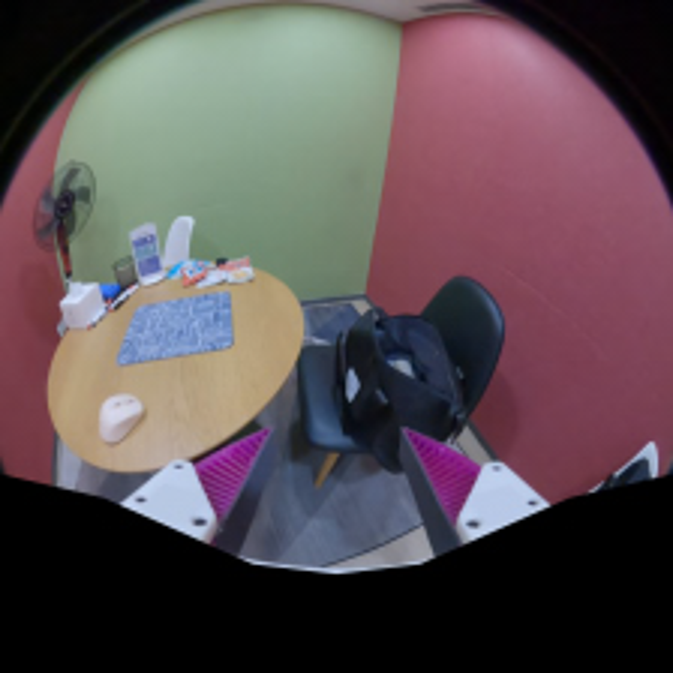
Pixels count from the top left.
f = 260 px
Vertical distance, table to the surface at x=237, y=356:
0 cm
